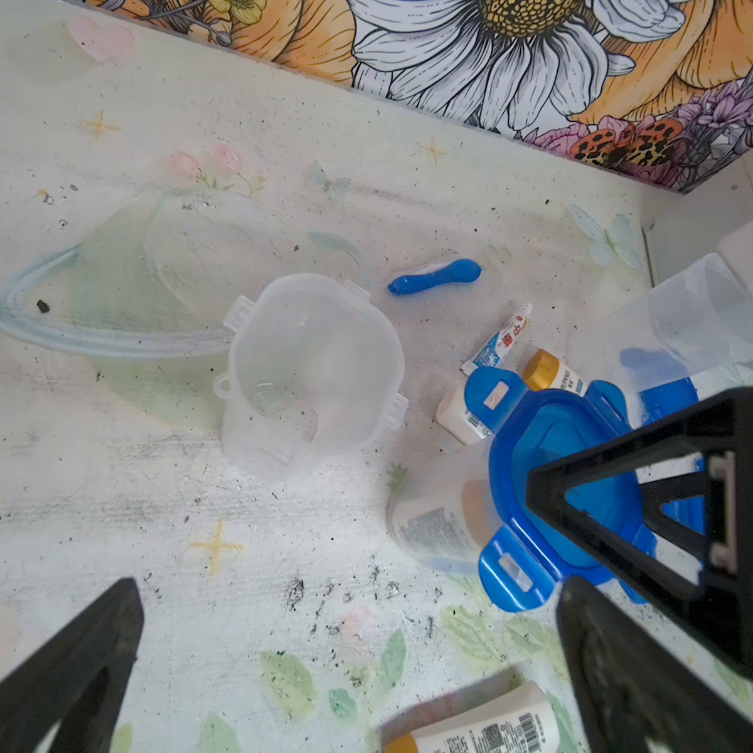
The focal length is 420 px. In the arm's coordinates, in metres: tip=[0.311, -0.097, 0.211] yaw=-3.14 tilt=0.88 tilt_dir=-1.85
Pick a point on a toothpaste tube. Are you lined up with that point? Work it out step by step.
Toothpaste tube: at (496, 349)
Spot straight below the gripper: (254, 561)
Error right in the picture ≈ 0.202 m
Error up in the picture ≈ 0.165 m
Picture right, in the arm's axes = (cos(yaw), sin(yaw)) = (cos(-3.14), sin(-3.14)) = (-1.000, -0.002)
Picture up, in the arm's axes = (-sin(yaw), cos(yaw)) = (0.002, -1.000)
Move = error right × picture right + error up × picture up = 0.202 × (-1.000, -0.002) + 0.165 × (0.002, -1.000) = (-0.202, -0.165) m
Target = tip + move = (0.311, -0.097) + (-0.202, -0.165) = (0.109, -0.262) m
Distance to move = √((-0.202)² + (-0.165)²) = 0.261 m
Lined up (within 0.02 m)? 0.261 ≥ 0.02, so no
